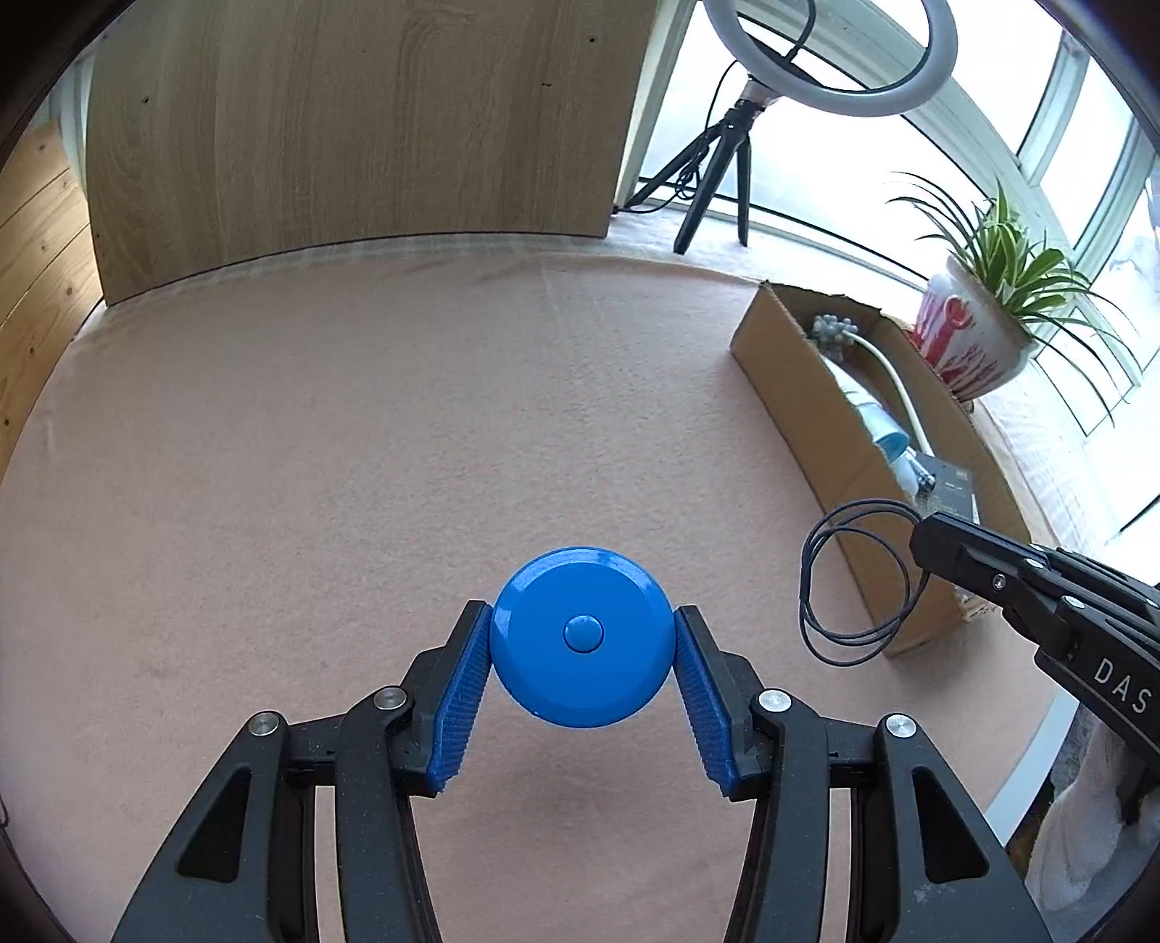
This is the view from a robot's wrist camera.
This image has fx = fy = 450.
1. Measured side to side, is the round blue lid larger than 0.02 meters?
Yes.
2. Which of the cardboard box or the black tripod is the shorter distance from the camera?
The cardboard box.
